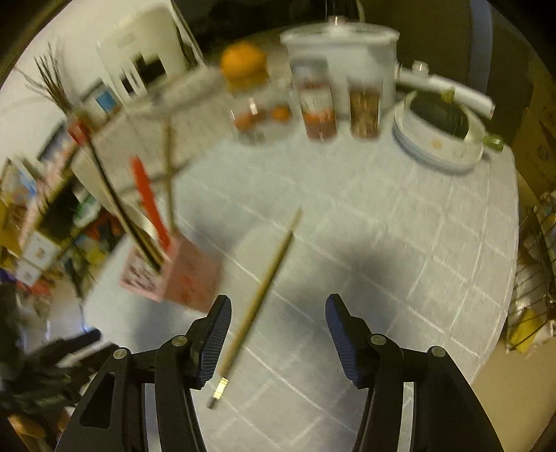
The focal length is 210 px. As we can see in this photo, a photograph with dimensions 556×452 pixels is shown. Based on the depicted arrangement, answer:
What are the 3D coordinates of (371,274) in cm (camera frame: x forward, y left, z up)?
(22.6, -10.5, -3.4)

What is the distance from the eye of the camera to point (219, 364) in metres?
0.221

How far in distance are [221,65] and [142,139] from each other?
0.392m

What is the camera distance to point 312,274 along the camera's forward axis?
9.66 inches

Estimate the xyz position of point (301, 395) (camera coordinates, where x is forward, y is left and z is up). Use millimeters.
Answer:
(186, -23, -160)

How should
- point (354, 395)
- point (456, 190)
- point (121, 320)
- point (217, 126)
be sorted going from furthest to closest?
point (217, 126) > point (121, 320) > point (456, 190) > point (354, 395)

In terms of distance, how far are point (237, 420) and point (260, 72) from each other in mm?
501

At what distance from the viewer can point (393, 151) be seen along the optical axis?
11.59 inches

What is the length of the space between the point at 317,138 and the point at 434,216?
231 millimetres

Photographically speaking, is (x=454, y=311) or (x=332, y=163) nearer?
(x=454, y=311)

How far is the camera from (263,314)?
9.37 inches

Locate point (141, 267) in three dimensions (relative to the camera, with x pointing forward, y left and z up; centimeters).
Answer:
(21.6, 16.4, -2.8)

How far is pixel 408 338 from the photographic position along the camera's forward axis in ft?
0.602

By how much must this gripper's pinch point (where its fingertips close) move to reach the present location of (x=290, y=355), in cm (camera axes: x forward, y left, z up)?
(8.1, -1.1, -8.3)

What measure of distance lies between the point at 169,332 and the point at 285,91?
0.457m

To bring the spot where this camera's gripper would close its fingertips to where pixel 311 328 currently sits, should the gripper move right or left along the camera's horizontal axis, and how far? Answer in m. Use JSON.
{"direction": "right", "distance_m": 0.034}

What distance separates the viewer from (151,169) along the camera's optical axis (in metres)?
0.563

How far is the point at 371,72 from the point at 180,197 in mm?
407

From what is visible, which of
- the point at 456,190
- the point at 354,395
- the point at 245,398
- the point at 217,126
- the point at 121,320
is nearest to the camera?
the point at 354,395

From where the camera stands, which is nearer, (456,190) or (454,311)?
(454,311)

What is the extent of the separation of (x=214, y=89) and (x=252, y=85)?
0.879 ft

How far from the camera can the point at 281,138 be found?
0.371m

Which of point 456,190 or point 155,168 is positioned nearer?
point 456,190

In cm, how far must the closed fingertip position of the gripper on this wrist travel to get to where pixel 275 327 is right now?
11.4

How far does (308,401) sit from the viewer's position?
18.1 cm

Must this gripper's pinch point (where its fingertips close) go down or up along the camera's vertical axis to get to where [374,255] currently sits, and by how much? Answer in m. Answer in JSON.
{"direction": "up", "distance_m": 0.023}

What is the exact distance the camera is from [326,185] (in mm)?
295
